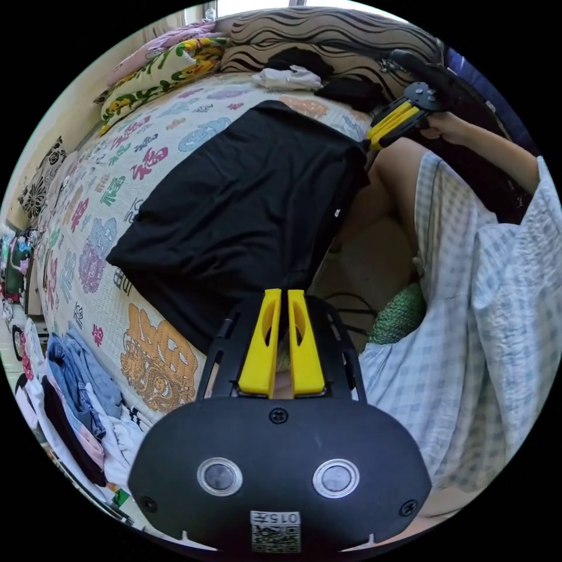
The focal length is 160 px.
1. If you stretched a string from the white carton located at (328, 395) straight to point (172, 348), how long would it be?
I don't see any white carton in this image.
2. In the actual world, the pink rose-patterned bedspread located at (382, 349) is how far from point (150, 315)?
I don't see any pink rose-patterned bedspread in this image.
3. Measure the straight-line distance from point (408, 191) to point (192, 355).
About 21.8 inches, straight-line.
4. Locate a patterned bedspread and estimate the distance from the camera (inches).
(157, 357), 9.9 inches
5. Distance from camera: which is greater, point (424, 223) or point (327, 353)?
Point (424, 223) is further away.
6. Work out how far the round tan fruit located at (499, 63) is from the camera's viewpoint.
This image doesn't seem to have a round tan fruit in it.
